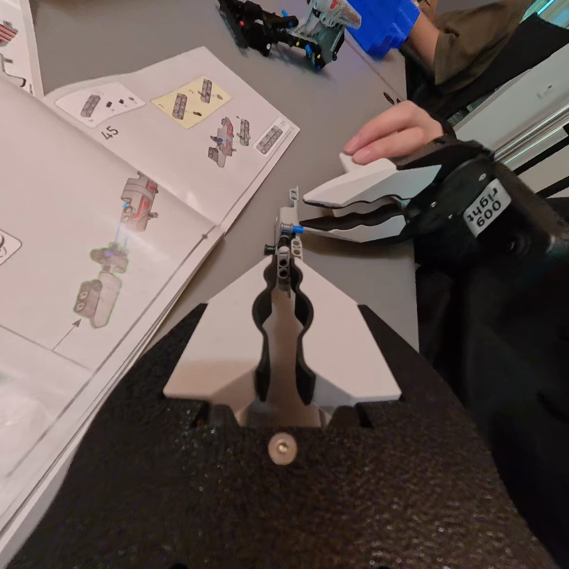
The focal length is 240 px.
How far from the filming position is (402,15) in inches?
25.29

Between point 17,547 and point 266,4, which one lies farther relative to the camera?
point 266,4

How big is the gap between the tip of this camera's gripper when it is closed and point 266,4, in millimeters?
491

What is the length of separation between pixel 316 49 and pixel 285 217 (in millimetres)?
334

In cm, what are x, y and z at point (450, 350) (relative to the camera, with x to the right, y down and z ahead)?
(18.3, 7.2, 26.4)

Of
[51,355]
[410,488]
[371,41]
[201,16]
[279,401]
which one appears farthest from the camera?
[371,41]

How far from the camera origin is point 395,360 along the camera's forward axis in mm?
74

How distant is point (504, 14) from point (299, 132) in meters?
1.027

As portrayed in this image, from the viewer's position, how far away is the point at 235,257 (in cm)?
17.2

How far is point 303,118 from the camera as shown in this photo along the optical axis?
11.79 inches

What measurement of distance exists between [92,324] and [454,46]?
1.213 m

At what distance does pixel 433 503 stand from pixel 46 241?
0.530ft

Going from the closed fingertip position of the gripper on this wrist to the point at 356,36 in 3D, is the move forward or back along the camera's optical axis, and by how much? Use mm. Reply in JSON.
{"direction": "forward", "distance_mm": 424}

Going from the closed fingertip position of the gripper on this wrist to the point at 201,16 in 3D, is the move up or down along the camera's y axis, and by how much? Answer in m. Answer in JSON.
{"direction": "up", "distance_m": 0.289}

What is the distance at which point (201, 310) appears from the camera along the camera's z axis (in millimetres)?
93

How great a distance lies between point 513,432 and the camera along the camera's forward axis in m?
0.206

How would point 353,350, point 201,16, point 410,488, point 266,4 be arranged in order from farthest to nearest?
point 266,4 > point 201,16 > point 353,350 > point 410,488

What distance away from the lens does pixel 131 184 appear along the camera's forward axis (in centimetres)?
12.9

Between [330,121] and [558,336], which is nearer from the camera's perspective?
[558,336]

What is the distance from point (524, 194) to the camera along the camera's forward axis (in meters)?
0.181

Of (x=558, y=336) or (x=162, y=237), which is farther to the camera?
(x=558, y=336)

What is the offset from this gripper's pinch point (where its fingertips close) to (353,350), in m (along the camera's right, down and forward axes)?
(0.022, 0.036, -0.076)

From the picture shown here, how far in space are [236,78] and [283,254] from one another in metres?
0.236

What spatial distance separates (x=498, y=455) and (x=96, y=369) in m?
0.307

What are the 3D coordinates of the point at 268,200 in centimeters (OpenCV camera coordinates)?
(-1.4, -7.4, 21.2)

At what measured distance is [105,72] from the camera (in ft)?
0.576

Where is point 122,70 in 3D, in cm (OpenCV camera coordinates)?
(-12.5, -16.6, 18.5)
